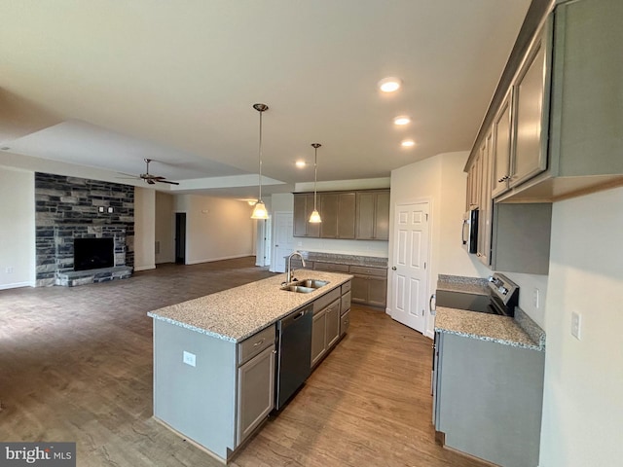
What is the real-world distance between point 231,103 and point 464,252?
11.2ft

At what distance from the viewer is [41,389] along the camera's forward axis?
250cm

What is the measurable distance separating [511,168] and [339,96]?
4.64ft

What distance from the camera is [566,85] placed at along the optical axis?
3.14 feet

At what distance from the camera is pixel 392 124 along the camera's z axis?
2.81 m

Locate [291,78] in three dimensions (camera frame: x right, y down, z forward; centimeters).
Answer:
(-15, -115, 197)

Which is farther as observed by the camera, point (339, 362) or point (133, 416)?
point (339, 362)

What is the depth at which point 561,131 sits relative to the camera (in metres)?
0.96

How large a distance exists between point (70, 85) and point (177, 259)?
361 inches

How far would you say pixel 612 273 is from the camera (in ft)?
3.76

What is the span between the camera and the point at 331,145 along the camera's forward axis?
358cm

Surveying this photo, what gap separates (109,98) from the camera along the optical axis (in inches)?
92.7

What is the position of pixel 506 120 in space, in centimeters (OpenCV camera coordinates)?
(117, -68, 160)

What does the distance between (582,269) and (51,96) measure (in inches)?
160

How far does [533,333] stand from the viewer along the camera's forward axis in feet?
6.09

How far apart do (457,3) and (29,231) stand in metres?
8.79

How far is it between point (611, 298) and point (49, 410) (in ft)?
12.7

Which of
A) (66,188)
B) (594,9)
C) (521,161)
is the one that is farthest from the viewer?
(66,188)

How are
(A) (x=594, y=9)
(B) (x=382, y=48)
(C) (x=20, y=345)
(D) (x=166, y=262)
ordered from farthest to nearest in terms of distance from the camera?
(D) (x=166, y=262)
(C) (x=20, y=345)
(B) (x=382, y=48)
(A) (x=594, y=9)

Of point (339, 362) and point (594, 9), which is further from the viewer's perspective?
point (339, 362)

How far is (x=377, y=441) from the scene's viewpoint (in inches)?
79.4

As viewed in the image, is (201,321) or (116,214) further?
(116,214)

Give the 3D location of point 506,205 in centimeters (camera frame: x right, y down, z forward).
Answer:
(141, -20, 192)
